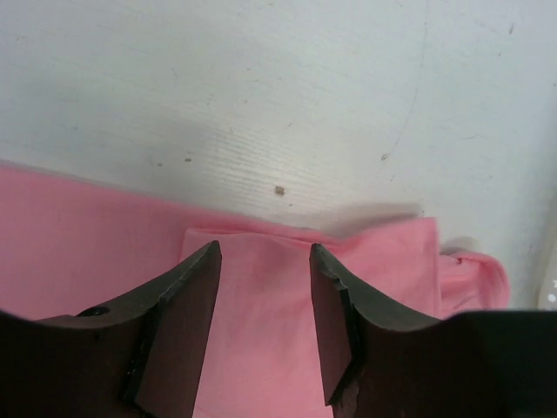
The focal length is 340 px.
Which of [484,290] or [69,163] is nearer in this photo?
[69,163]

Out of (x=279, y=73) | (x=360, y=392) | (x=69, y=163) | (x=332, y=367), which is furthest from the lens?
(x=279, y=73)

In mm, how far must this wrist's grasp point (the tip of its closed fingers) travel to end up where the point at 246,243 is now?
49

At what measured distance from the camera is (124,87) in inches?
6.81

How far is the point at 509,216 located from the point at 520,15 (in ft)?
0.467

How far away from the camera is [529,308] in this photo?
0.278 metres

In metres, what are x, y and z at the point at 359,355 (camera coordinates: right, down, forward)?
(0.016, 0.028, 0.067)

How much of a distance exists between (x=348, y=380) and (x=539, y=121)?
274 mm

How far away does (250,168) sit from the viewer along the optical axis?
19.7 centimetres

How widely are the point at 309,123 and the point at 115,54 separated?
109 millimetres

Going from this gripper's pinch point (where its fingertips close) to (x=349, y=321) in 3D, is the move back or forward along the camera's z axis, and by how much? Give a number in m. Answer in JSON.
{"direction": "back", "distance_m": 0.073}

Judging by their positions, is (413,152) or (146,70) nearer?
(146,70)

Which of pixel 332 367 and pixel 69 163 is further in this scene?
pixel 69 163

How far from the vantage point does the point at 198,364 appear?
0.381 ft

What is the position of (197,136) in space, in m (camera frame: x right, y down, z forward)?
(-0.044, -0.043, 0.187)

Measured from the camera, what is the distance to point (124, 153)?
17.7cm

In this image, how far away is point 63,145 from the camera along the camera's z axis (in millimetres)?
169

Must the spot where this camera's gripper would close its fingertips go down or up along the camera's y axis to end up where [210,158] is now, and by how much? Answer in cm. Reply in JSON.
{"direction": "up", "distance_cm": 4.7}

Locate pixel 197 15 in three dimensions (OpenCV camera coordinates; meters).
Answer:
(-0.043, -0.105, 0.178)

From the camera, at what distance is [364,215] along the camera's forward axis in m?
0.223

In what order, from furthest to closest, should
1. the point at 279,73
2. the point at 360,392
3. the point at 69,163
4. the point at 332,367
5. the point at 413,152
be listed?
the point at 413,152 > the point at 279,73 > the point at 69,163 > the point at 332,367 > the point at 360,392

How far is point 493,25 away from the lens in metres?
0.230

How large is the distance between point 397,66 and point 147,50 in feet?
0.487

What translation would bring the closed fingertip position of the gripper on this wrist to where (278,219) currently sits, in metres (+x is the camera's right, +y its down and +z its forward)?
(0.006, -0.014, 0.057)

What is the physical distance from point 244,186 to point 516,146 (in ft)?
0.678

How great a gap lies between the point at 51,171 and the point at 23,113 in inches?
1.17

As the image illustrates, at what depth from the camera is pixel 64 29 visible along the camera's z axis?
0.532 feet
